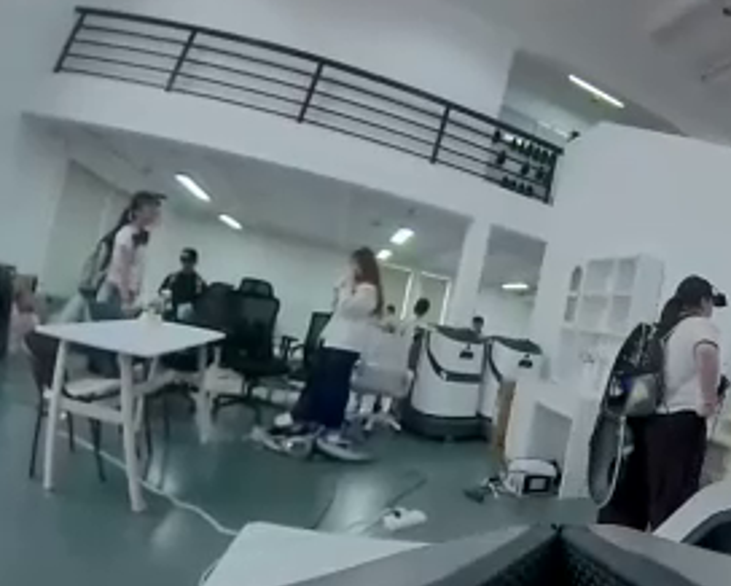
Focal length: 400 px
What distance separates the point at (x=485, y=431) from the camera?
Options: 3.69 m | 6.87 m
3.69 m
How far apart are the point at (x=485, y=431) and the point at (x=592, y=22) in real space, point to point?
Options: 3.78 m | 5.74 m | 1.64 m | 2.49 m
5.74 m
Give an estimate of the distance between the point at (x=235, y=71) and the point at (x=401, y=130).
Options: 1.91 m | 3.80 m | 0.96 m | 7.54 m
1.91 m
